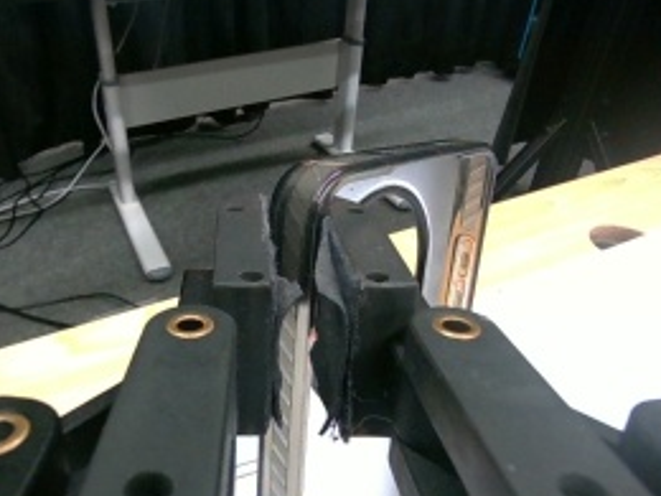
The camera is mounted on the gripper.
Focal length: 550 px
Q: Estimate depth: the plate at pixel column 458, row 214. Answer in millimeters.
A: Roughly 140 mm.
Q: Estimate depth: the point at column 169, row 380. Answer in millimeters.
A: Roughly 64 mm.
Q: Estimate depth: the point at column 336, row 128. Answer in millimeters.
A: Roughly 1828 mm.
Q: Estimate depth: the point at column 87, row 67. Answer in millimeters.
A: Roughly 1694 mm.
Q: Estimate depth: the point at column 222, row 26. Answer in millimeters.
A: Roughly 1740 mm.
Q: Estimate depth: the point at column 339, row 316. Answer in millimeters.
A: Roughly 89 mm.
